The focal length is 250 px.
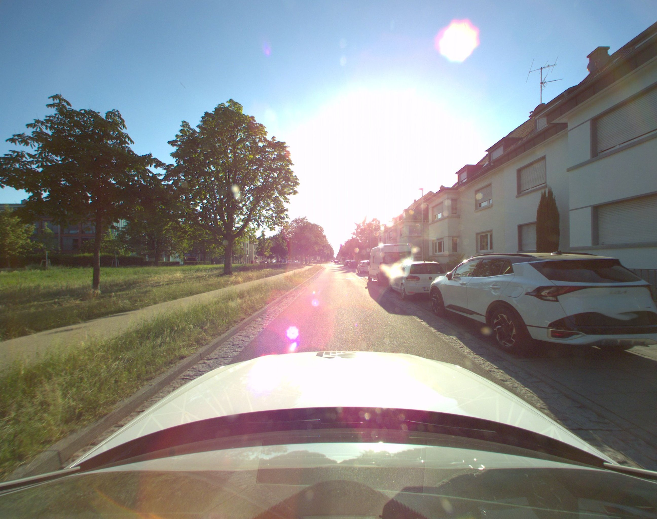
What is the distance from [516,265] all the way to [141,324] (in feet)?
22.1

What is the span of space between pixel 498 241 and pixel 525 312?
45.8 ft

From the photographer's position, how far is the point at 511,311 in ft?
13.2

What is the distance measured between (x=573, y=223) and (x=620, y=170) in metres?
2.17

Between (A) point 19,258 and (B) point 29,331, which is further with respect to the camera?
(A) point 19,258

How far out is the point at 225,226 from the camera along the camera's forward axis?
18.5 metres

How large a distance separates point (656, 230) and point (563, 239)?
3.95 metres

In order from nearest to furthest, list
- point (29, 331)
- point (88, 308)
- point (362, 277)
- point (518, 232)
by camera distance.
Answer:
point (29, 331) < point (88, 308) < point (518, 232) < point (362, 277)

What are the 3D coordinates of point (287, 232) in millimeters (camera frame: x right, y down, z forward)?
(-10712, -5828, 57266)

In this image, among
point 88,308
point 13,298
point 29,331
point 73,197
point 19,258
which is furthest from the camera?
point 19,258

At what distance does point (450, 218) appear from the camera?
19.9 meters

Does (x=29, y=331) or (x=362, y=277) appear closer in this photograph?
(x=29, y=331)

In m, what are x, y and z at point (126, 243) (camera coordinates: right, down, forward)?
(-33.38, -2.34, 39.76)

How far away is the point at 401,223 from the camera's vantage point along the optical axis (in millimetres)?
36930

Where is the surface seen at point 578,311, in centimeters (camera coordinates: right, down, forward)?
(332, 72, 333)

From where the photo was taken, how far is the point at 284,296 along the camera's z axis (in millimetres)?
10346

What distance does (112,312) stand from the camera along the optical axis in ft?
20.9

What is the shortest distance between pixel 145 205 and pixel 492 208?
18.3 meters

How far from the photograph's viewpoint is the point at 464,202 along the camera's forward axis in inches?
757

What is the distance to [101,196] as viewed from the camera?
30.5 ft

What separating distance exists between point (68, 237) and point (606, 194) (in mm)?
74526

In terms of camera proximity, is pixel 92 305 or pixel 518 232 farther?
pixel 518 232

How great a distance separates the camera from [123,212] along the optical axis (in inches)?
336
